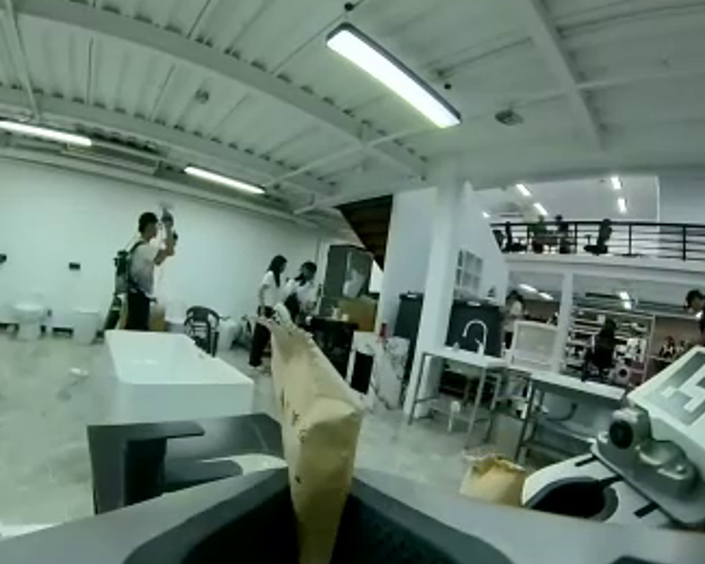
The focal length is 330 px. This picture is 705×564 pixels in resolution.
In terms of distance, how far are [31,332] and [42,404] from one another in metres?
2.400

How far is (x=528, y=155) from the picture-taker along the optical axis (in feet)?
10.980

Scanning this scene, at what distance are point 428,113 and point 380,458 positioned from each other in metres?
2.807

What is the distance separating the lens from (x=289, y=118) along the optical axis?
3456 mm

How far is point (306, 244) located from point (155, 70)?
138.32 inches

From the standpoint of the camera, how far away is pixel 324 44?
231.6cm

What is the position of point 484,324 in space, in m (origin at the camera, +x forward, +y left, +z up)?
(3.547, -1.472, -0.450)

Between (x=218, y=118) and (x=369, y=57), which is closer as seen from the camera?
(x=369, y=57)

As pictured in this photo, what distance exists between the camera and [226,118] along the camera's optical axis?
3.473m

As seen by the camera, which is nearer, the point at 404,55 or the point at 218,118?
the point at 404,55

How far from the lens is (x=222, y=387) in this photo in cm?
170.5

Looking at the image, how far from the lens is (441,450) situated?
108.10 inches

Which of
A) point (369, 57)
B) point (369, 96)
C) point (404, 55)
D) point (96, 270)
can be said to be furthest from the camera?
point (96, 270)

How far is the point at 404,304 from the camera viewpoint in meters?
4.211

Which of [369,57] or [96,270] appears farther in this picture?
[96,270]

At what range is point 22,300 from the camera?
3344 mm

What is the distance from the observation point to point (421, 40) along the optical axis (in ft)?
7.074

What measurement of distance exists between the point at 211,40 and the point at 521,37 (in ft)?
7.622

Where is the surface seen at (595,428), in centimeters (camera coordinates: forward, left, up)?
(234.1, -209.7, -117.9)

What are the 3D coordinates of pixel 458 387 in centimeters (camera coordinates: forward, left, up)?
(350.8, -120.5, -115.3)

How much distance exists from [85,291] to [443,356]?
5.068 metres

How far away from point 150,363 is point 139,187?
4077mm

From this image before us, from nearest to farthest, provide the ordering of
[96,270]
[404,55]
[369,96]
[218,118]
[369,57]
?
[369,57] → [404,55] → [369,96] → [218,118] → [96,270]
